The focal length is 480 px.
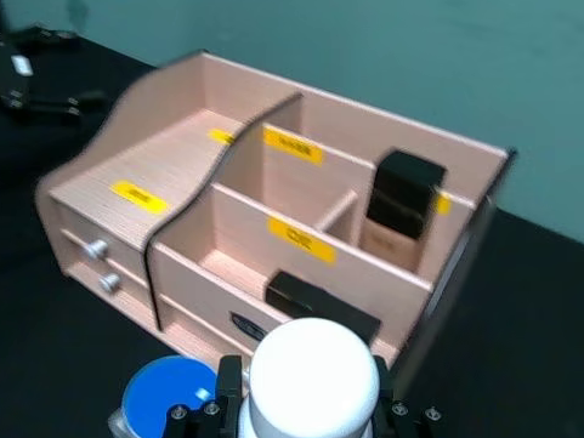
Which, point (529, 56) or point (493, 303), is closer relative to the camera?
point (493, 303)

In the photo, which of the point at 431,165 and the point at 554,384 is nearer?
the point at 431,165

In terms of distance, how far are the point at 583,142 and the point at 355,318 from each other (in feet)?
0.975

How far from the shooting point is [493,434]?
307 mm

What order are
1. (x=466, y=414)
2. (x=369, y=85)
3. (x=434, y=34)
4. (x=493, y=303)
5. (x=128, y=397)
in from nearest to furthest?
(x=128, y=397), (x=466, y=414), (x=493, y=303), (x=434, y=34), (x=369, y=85)

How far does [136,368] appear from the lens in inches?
12.97

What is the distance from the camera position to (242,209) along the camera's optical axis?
31.9cm

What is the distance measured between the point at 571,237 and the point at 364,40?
0.965 ft

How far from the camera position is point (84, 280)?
385 mm

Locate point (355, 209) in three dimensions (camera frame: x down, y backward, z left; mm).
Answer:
(-7, -340, -44)

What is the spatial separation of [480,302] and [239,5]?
44.3cm

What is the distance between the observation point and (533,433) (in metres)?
0.310

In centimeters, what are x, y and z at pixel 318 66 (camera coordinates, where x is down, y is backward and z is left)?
(-18.0, -56.5, -3.1)

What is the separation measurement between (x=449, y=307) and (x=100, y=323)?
10.56 inches

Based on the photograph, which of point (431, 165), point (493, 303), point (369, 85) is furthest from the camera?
point (369, 85)

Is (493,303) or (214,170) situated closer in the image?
(214,170)

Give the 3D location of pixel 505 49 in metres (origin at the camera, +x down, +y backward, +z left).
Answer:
(-0.154, -0.436, -0.193)

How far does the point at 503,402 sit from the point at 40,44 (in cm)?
47.4

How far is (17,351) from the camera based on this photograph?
13.17 inches

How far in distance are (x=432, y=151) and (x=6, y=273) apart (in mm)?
355

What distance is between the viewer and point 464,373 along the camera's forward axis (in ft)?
1.127

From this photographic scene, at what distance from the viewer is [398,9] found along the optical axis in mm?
476

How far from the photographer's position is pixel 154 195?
350 mm
